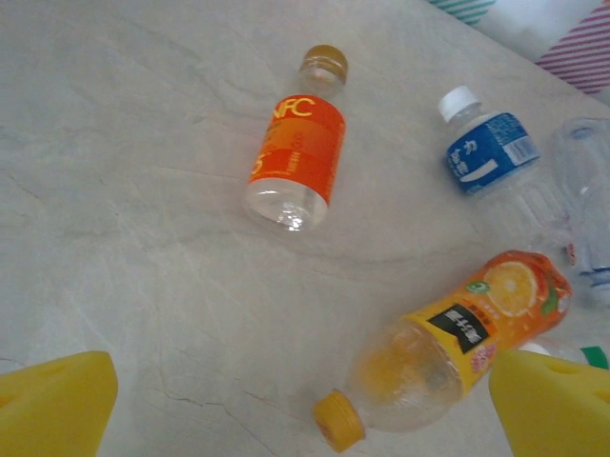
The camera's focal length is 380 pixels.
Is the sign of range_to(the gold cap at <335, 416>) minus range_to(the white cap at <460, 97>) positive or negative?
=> negative
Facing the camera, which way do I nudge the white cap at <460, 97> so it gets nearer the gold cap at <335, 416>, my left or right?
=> right
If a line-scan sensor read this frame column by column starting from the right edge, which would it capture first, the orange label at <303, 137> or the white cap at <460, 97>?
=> the white cap
